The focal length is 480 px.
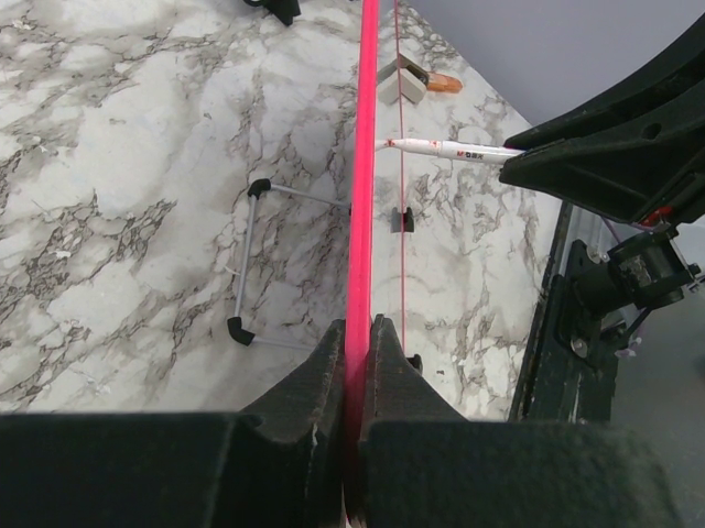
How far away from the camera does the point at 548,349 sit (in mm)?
547

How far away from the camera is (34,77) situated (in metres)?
0.39

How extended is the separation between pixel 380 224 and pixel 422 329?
117 mm

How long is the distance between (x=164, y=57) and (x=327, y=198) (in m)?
0.20

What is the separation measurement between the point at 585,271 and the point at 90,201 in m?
0.57

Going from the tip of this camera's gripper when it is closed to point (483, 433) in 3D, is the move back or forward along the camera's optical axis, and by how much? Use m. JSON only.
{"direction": "back", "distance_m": 0.117}

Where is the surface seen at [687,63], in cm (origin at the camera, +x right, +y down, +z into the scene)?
(15.7, -9.4, 21.1)

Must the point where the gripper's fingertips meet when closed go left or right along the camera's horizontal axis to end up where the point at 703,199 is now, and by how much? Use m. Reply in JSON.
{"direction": "right", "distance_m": 0.175}

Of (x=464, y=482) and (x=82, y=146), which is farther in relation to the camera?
(x=82, y=146)

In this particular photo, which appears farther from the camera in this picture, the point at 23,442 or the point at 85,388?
the point at 85,388

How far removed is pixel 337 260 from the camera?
45.7cm

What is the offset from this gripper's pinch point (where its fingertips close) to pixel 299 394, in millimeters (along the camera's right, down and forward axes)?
(-13, 3, -63)

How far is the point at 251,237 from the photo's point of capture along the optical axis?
1.364 feet

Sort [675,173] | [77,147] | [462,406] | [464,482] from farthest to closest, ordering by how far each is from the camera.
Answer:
[462,406] → [77,147] → [675,173] → [464,482]

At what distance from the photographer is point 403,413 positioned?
0.250 ft

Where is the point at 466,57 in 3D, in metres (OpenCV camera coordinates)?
(0.193, -0.348, 0.793)

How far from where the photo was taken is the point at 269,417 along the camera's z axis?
0.241ft

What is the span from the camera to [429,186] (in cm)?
57.3

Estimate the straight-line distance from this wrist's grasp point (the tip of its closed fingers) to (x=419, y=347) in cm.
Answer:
32.3

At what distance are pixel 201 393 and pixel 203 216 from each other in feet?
0.48

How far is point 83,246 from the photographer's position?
0.35 m

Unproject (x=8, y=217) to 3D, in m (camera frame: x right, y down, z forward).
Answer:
(-0.231, -0.031, 0.334)

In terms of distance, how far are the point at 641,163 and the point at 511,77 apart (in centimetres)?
61.6

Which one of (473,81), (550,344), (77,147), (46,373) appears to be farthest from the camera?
(473,81)

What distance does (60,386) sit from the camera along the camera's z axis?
30.6cm

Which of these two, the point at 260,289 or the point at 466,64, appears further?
the point at 466,64

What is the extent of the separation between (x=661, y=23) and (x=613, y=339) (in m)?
0.45
